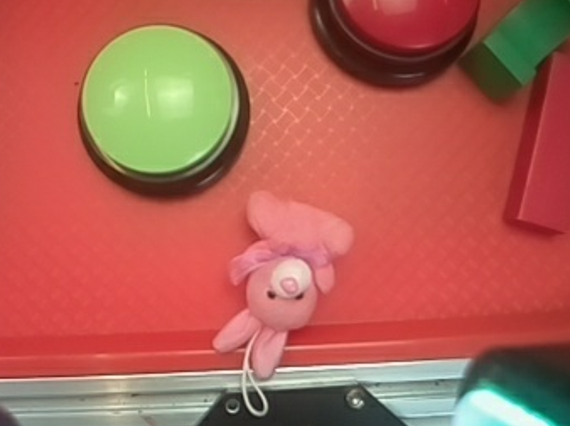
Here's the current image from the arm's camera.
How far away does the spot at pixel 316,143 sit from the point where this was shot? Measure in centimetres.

around 29.6 centimetres

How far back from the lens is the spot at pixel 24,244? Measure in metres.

around 0.279 metres

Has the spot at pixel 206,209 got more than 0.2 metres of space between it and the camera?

yes

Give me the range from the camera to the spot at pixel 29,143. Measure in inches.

around 11.2 inches

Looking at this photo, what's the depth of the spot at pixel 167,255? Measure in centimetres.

around 28.5 centimetres

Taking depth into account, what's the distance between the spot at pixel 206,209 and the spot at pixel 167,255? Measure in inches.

around 1.2 inches

